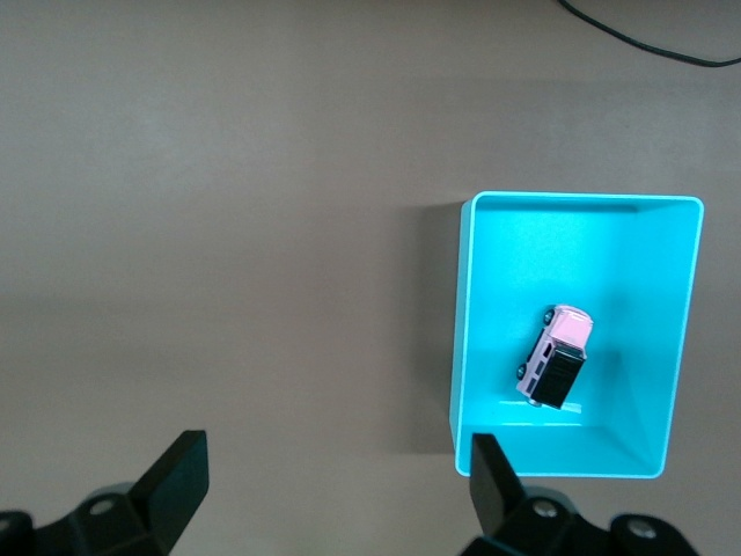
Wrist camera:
The lateral shift required before the jaws line up with the pink jeep toy seen at x=547, y=377 is 21.1 cm right.
In camera coordinates, the pink jeep toy seen at x=547, y=377 has a depth of 50.7 cm.
